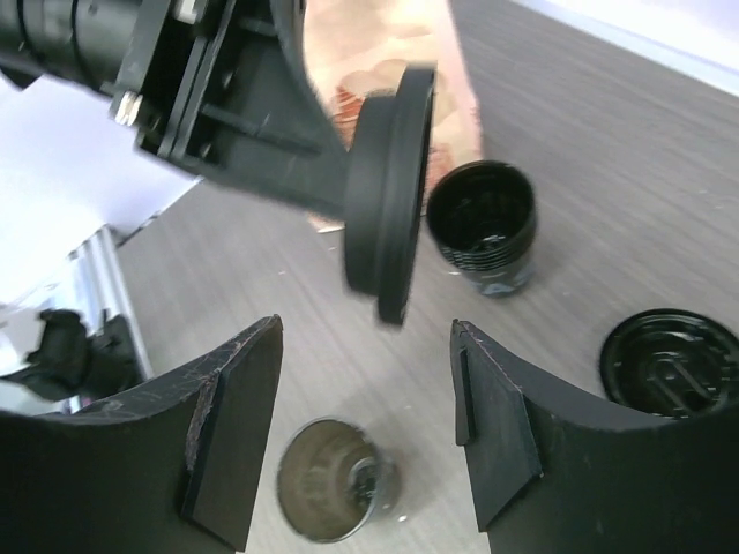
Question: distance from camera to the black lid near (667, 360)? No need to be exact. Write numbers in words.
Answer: Thirty-two centimetres

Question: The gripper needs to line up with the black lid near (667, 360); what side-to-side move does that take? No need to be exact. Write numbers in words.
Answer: Twenty-one centimetres to the right

